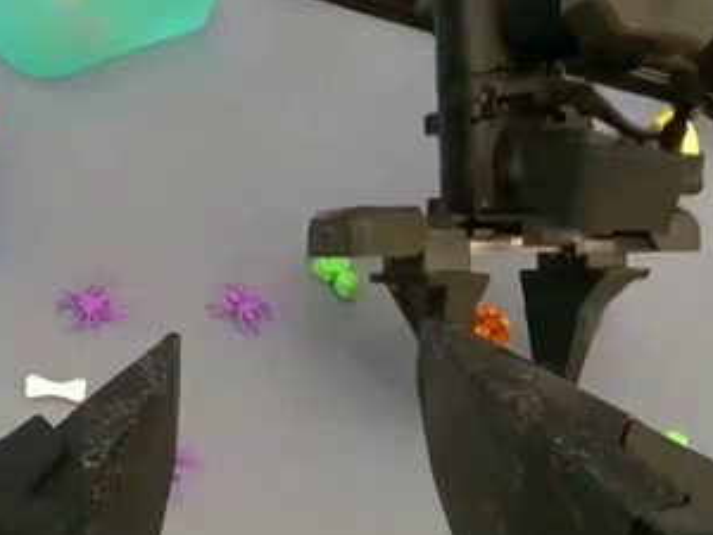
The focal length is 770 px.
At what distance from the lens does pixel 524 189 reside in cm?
34.1

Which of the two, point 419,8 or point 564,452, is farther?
point 419,8

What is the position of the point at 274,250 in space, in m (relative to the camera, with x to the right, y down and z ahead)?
(-0.046, -0.009, 0.417)

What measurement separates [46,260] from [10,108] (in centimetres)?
12.7

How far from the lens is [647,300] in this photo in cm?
50.0

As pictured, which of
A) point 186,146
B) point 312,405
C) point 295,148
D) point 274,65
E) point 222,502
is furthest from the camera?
point 274,65

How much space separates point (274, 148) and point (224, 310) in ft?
0.477

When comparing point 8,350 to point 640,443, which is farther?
point 8,350

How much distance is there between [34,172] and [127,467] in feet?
1.192

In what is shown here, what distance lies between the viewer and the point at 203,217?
0.415 meters

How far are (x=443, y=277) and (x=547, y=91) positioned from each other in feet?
0.299

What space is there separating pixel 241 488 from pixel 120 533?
0.824ft

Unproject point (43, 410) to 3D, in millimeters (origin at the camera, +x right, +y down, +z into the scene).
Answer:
(-128, 59, 301)

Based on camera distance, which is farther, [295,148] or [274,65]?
[274,65]

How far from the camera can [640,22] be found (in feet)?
0.932

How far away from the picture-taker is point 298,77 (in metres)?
0.552

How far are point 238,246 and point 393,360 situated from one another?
0.100 metres

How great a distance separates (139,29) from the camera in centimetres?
49.5

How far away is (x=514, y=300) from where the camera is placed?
45.6cm

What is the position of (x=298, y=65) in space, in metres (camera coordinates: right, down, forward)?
(-0.044, -0.149, 0.563)

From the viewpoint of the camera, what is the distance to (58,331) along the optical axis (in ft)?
1.084

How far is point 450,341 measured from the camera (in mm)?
98

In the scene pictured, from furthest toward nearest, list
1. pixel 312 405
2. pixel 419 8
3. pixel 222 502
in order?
pixel 419 8 > pixel 312 405 > pixel 222 502
